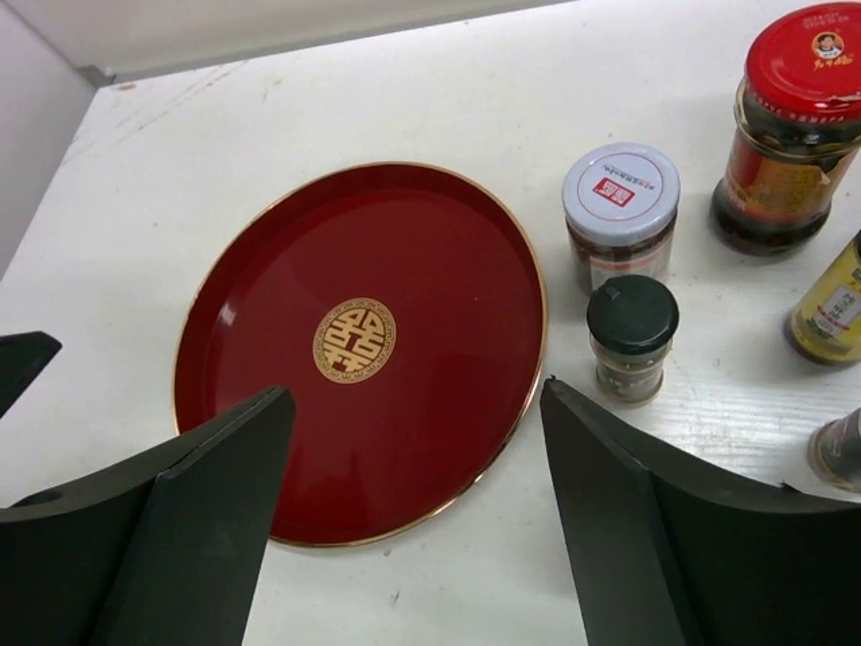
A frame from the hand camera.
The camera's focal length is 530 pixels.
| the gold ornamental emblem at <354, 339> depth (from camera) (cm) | 41.0 |
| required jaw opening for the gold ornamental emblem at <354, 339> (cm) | 6.9 |
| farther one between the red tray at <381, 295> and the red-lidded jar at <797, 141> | red tray |
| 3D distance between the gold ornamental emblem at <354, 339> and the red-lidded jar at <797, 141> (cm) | 30.0 |
